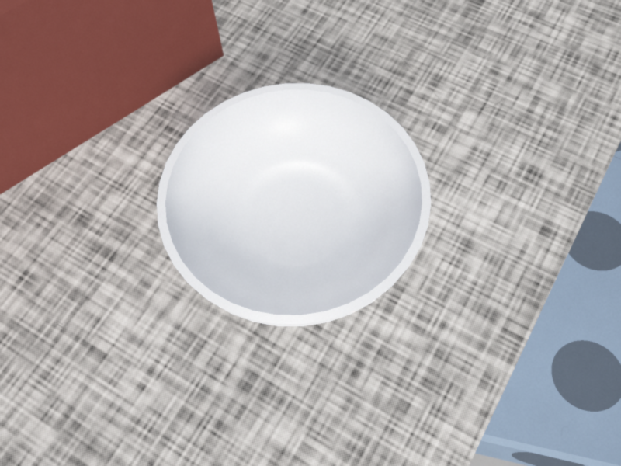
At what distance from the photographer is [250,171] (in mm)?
269

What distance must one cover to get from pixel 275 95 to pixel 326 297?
8.0 centimetres

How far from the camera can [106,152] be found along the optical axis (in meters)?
0.28

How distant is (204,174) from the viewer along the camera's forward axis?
0.854 ft

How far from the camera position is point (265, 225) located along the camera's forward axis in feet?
0.85

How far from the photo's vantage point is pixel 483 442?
0.23 meters

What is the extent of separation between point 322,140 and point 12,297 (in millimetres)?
133

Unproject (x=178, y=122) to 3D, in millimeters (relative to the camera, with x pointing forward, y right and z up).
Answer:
(287, -56, 47)

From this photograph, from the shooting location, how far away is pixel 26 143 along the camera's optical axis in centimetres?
26.3

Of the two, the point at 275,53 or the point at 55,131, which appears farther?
the point at 275,53

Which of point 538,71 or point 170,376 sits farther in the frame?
point 538,71

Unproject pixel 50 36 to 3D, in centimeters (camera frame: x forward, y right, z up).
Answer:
(23.4, -9.0, 6.8)

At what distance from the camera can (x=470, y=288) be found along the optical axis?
0.25 meters

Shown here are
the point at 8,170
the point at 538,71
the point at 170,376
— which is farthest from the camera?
the point at 538,71

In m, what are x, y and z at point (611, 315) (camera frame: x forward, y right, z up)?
(0.244, 0.109, -0.030)

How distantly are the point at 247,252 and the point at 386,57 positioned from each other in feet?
0.36

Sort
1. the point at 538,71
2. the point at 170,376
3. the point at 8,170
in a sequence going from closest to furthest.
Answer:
the point at 170,376
the point at 8,170
the point at 538,71

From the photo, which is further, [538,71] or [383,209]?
[538,71]

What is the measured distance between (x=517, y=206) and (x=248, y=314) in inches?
4.57

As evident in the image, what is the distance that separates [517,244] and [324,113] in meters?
0.09

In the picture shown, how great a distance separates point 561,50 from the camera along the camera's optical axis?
297mm

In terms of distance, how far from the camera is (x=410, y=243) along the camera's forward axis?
234 mm

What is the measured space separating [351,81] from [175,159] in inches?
3.56
